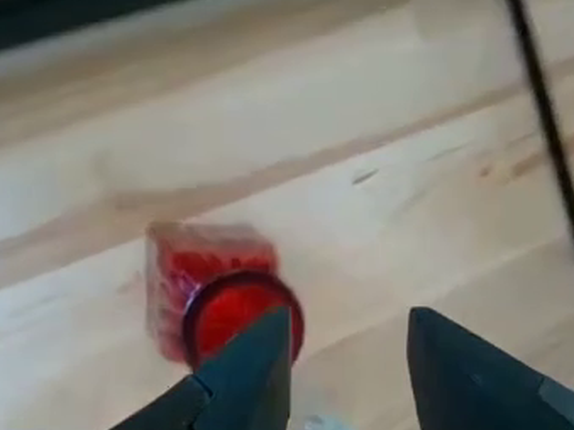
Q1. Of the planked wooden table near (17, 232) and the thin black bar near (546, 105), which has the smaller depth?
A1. planked wooden table

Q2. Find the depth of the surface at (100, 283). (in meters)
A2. 0.254

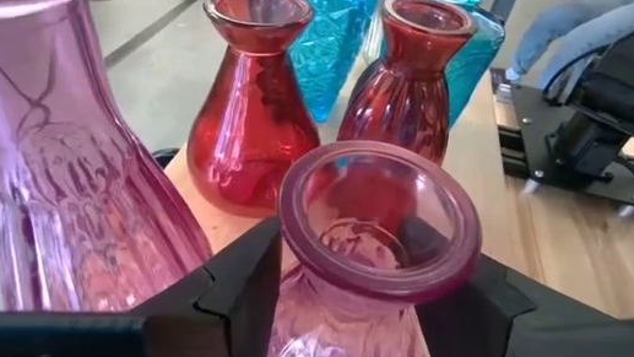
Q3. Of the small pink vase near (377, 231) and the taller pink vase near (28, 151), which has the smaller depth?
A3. taller pink vase

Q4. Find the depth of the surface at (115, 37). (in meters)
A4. 2.362

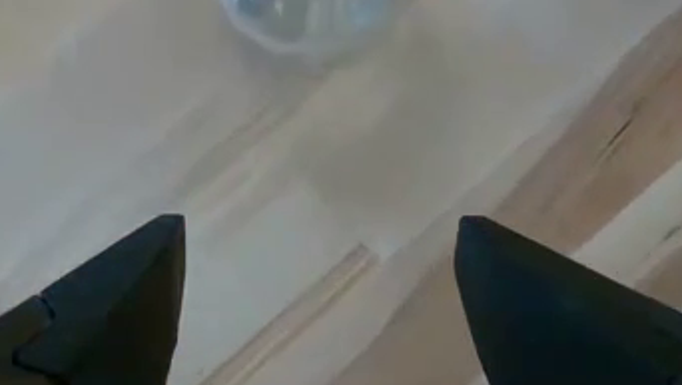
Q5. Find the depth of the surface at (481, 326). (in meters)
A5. 0.102

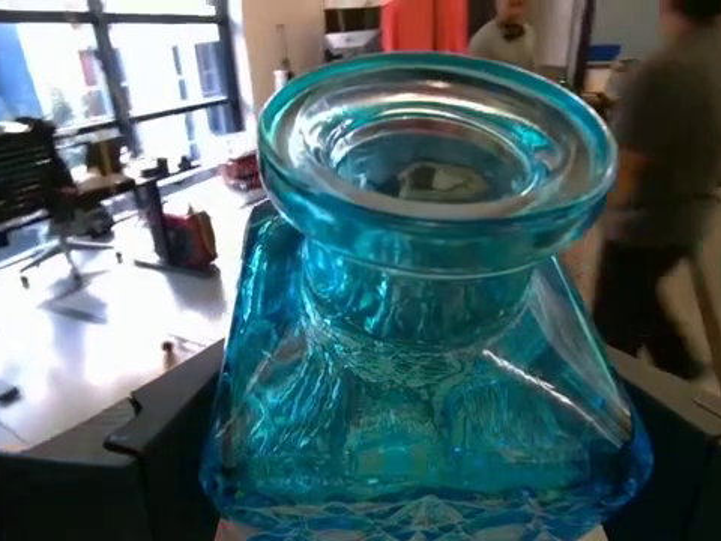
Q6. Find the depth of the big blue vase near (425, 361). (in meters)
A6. 0.073

